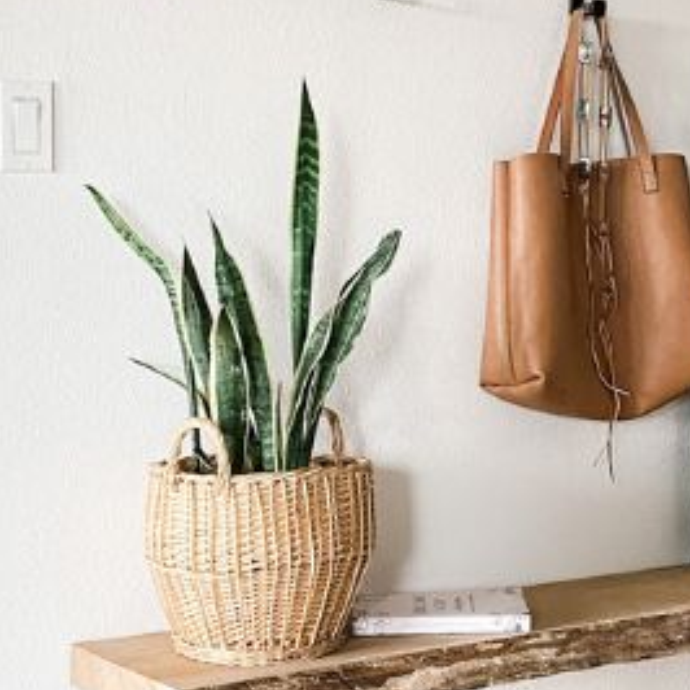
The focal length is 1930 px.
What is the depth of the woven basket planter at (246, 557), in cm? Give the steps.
Opposite edges: (210, 419), (210, 665)
True size: about 28.0 cm
Size in pixels = 665 - 419 = 246 px
Depth = focal length * true size / size in pixels = 1930 * 28.0 / 246 = 219.7 cm
